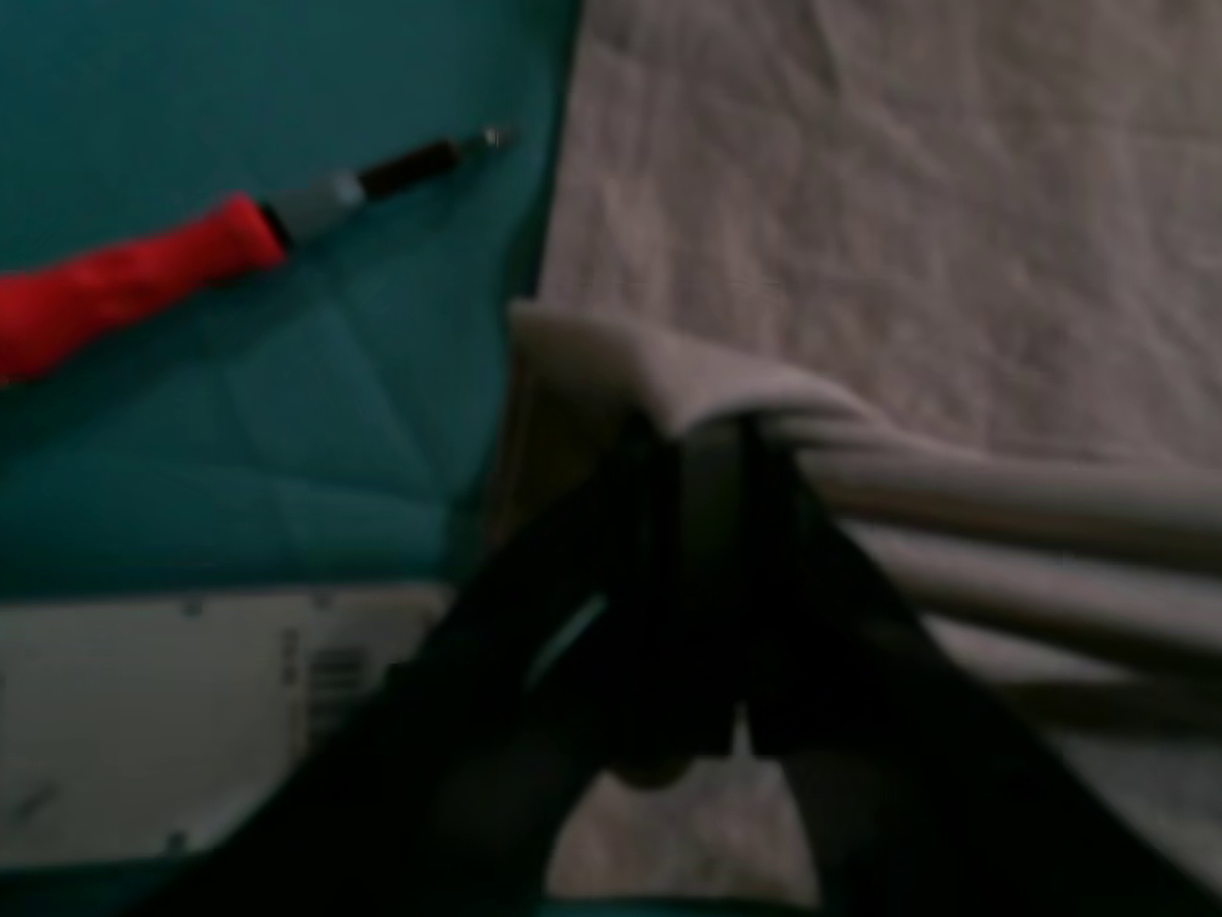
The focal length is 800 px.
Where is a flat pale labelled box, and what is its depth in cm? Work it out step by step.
Position in the image: (67, 721)
Edges: (97, 602), (111, 863)
Size in pixels = √((111 - 97)² + (863 - 602)²) = 261 px
True size ≈ 4.6 cm
Distance = focal length × true size / size in pixels = 800 × 4.6 / 261 = 14.1 cm
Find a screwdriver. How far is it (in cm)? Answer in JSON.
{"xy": [81, 302], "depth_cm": 16.2}
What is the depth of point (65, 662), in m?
0.142
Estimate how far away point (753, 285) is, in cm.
18.9
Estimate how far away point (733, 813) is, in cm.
15.9
